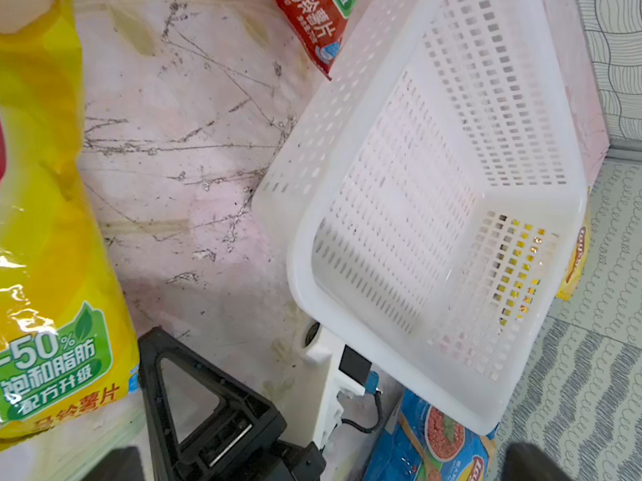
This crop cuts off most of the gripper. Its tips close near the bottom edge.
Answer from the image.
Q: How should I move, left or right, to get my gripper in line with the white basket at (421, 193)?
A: right
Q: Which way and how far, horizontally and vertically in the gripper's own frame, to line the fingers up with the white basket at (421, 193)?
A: right 9.9 centimetres and down 9.3 centimetres
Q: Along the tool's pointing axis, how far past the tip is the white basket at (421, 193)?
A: approximately 34.9 centimetres
